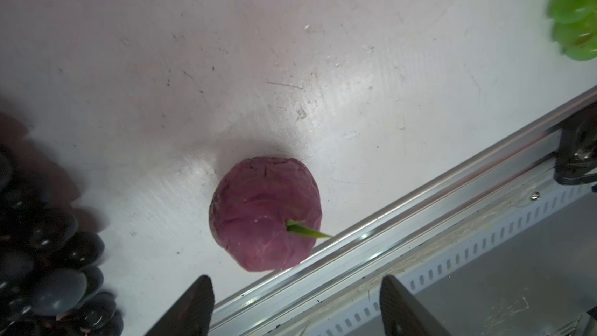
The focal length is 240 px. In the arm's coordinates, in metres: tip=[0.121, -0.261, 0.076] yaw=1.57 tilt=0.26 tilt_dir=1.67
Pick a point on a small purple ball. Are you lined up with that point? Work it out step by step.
Small purple ball: at (265, 214)
Where the gripper would land: (283, 255)
Gap right in the image ≈ -0.007 m
Gap up in the image ≈ 0.021 m
Image right, in the arm's axes = (cos(yaw), sin(yaw)) = (cos(1.57), sin(1.57)) = (0.001, 1.000)
Image up, in the arm's axes = (-sin(yaw), cos(yaw)) = (-1.000, 0.001)
Move = gap right × image right + gap up × image up = -0.007 × (0.001, 1.000) + 0.021 × (-1.000, 0.001) = (-0.021, -0.007) m
Goal = tip + move = (0.121, -0.261) + (-0.021, -0.007) = (0.100, -0.268) m
Distance to move = √((-0.021)² + (-0.007)²) = 0.022 m
Lined up (within 0.02 m)? 0.022 ≥ 0.02, so no
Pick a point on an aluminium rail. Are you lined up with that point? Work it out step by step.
Aluminium rail: at (376, 242)
Where the gripper would land: (283, 255)
Gap right in the image ≈ 0.094 m
Gap up in the image ≈ -0.066 m, after correcting for the viewing angle (in raw pixels, the point is above the landing spot)
Image right, in the arm's axes = (cos(yaw), sin(yaw)) = (cos(1.57), sin(1.57)) = (0.001, 1.000)
Image up, in the arm's axes = (-sin(yaw), cos(yaw)) = (-1.000, 0.001)
Move = gap right × image right + gap up × image up = 0.094 × (0.001, 1.000) + (-0.066) × (-1.000, 0.001) = (0.066, 0.094) m
Goal = tip + move = (0.121, -0.261) + (0.066, 0.094) = (0.187, -0.167) m
Distance to move = √(0.066² + 0.094²) = 0.115 m
Lined up (within 0.02 m)? 0.115 ≥ 0.02, so no
